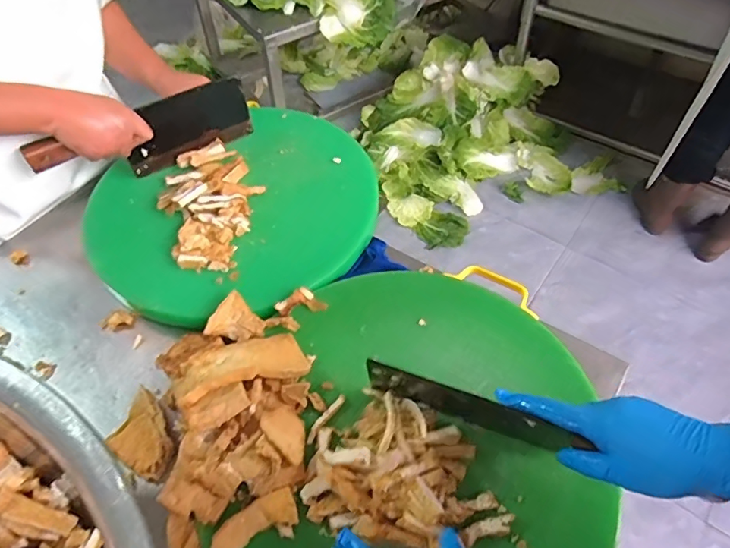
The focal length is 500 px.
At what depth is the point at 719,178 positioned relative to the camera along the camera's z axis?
6.419 feet

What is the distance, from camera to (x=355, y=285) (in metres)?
0.630

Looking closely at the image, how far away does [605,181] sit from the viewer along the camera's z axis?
1950 millimetres

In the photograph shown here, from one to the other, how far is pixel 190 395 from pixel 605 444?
0.370 m

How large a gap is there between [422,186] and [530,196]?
417mm

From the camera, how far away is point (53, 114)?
603mm

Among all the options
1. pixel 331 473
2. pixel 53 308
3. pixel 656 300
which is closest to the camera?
pixel 331 473

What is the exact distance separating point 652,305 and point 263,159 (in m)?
1.408

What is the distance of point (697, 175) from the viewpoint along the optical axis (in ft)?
5.288

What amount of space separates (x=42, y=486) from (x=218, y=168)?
45.2 cm

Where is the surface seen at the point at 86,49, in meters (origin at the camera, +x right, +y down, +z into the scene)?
(-0.375, -0.303, 0.679)

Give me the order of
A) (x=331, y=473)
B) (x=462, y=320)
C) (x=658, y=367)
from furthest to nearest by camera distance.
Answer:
1. (x=658, y=367)
2. (x=462, y=320)
3. (x=331, y=473)

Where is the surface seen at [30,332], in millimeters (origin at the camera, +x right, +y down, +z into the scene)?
(-425, 74, 641)

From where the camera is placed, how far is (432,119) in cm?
195.6

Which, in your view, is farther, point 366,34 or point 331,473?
point 366,34

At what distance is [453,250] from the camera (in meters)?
1.762

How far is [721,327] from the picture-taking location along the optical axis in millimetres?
1569

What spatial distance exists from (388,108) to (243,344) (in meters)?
1.721

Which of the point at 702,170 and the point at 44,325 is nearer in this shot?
the point at 44,325

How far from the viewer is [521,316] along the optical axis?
1.935ft

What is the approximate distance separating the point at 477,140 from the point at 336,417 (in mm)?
1679

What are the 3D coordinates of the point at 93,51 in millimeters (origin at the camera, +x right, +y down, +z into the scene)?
(-372, -306, 691)

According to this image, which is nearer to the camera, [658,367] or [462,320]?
[462,320]
